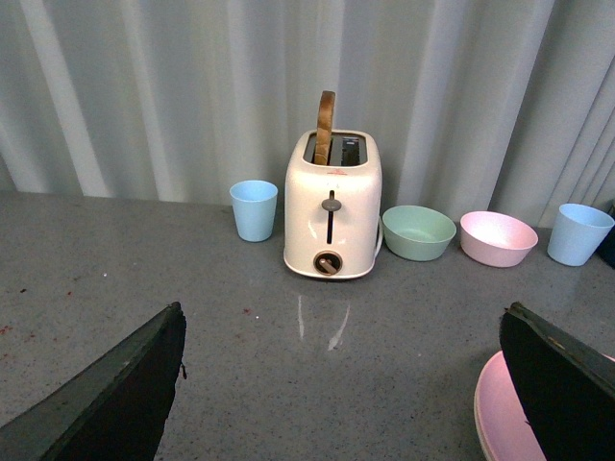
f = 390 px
| range to the toaster from gripper tips (millimeters) | 376 |
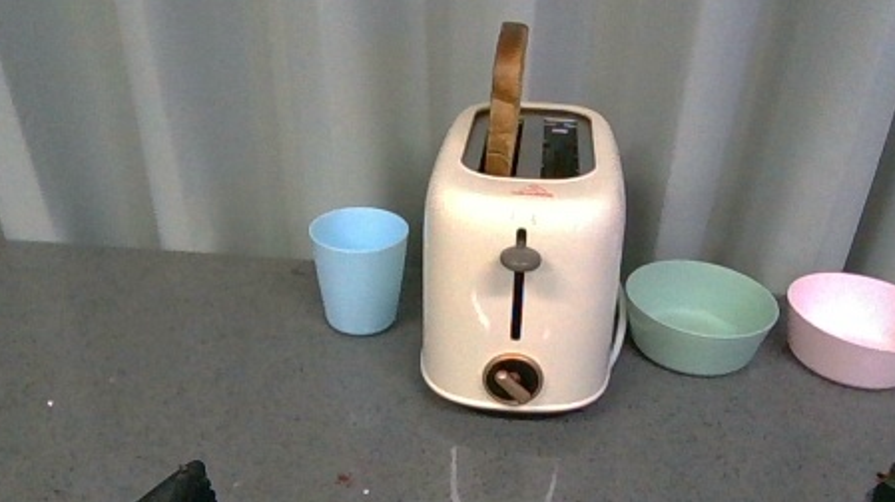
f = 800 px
| range to the toaster from gripper tips (millimeters) | 367 |
